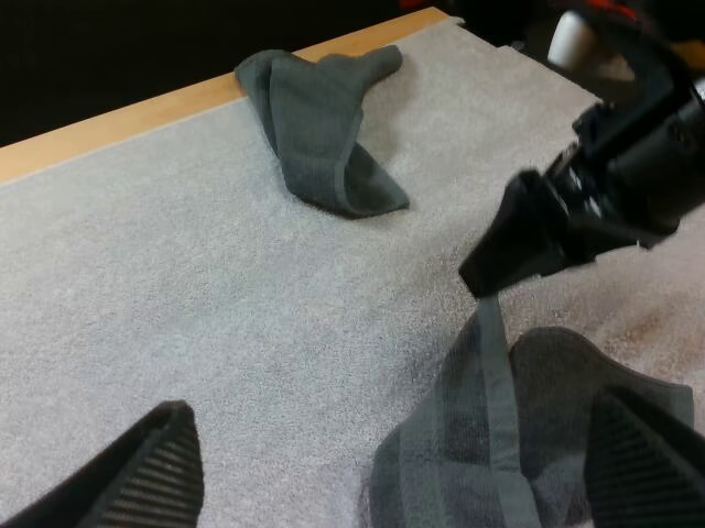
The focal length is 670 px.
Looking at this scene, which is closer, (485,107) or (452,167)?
(452,167)

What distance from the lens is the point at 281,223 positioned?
576 millimetres

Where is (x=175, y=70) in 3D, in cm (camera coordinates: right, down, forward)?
(-20.8, -22.5, 74.0)

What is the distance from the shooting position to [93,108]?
689mm

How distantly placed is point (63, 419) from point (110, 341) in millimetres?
66

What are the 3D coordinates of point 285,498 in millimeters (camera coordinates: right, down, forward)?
(-49, 135, 409)

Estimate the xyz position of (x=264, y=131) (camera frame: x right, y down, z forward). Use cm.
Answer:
(-9.9, -14.1, 65.6)

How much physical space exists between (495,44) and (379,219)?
0.388 m

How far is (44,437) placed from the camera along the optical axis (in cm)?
42.8

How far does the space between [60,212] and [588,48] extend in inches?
17.46

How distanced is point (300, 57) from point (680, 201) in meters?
0.496

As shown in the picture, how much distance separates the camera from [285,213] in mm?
586

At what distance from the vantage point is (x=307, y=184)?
580 millimetres

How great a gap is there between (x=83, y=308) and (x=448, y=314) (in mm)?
274

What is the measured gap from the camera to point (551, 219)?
0.316m

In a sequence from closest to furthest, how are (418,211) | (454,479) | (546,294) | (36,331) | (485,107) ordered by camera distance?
(454,479), (36,331), (546,294), (418,211), (485,107)

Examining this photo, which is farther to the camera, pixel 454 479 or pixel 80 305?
pixel 80 305

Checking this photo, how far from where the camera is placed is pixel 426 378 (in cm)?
47.5

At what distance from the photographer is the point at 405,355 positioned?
0.488 m

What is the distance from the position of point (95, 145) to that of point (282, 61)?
0.202 m

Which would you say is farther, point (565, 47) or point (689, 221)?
point (689, 221)

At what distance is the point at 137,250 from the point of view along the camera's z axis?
545 millimetres

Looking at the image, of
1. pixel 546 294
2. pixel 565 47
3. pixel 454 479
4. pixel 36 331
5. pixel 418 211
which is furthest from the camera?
pixel 418 211
